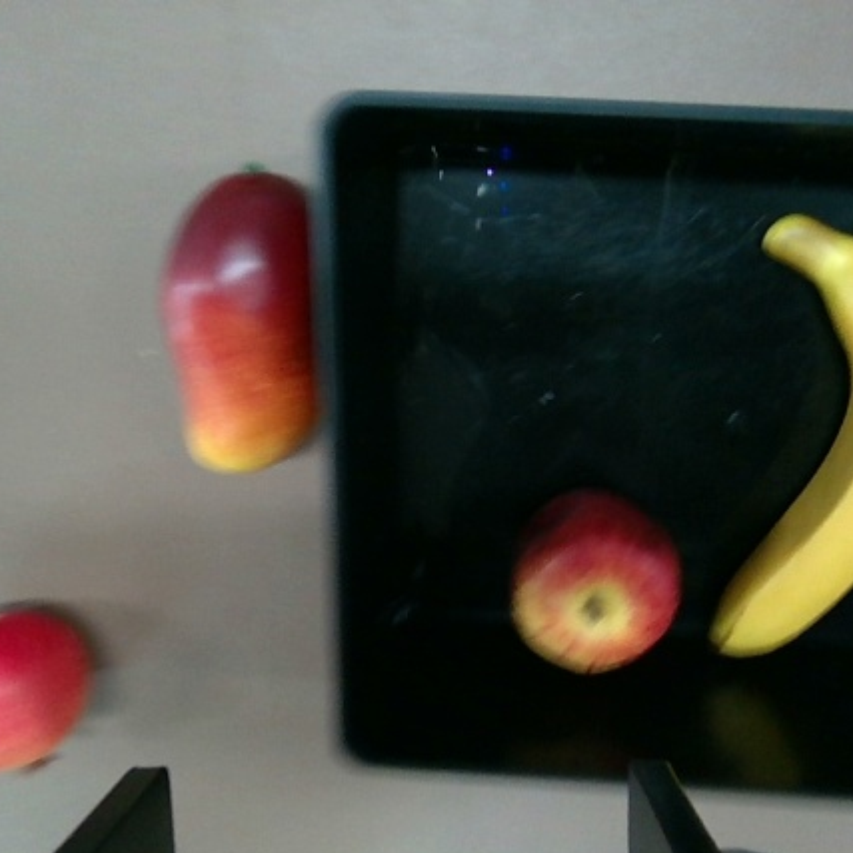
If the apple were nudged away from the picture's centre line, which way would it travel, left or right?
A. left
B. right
B. right
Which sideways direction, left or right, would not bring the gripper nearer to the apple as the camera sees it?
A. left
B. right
A. left
